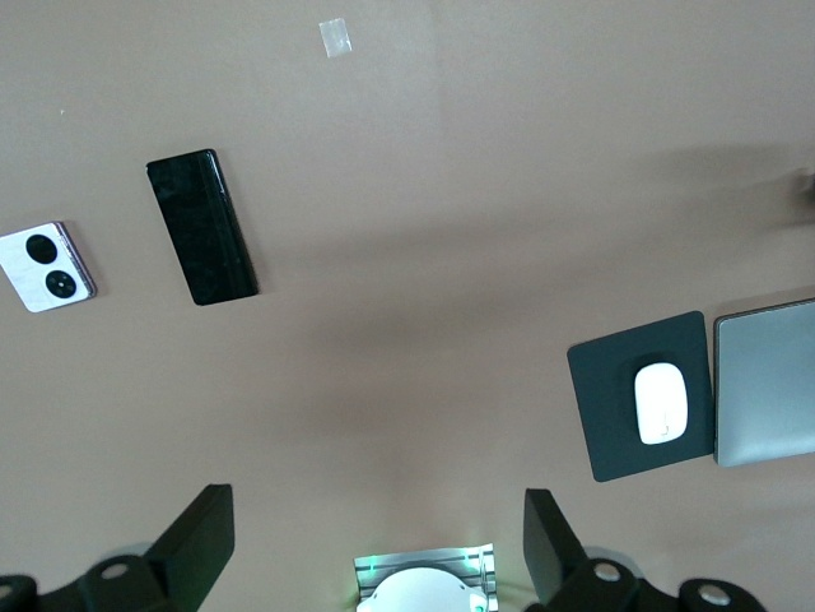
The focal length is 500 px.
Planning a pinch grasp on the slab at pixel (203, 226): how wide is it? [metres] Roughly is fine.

0.07 m

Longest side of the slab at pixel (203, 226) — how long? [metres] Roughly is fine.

0.15 m

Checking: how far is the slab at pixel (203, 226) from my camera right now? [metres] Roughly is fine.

0.52 m

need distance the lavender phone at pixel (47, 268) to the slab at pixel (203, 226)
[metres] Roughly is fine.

0.17 m

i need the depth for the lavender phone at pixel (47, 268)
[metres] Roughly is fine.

0.52 m

